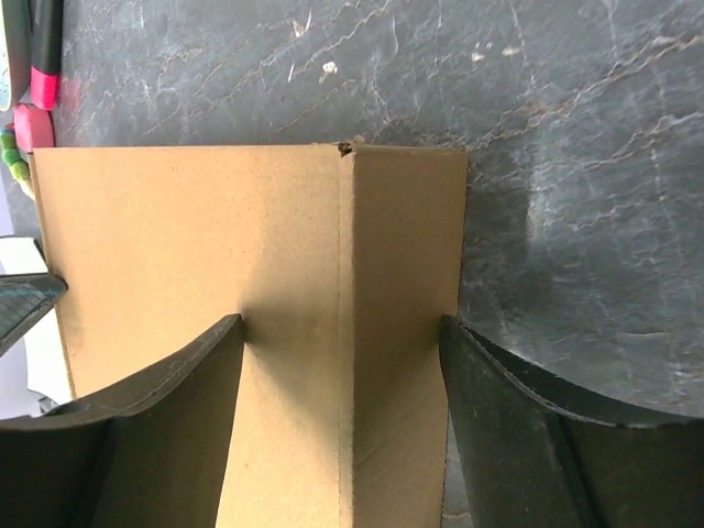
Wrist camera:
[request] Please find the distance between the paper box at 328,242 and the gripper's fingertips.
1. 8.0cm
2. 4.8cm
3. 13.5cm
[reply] 2
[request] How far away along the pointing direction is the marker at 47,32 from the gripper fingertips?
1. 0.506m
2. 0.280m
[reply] 2
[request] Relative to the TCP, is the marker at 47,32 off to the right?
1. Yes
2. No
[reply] 2
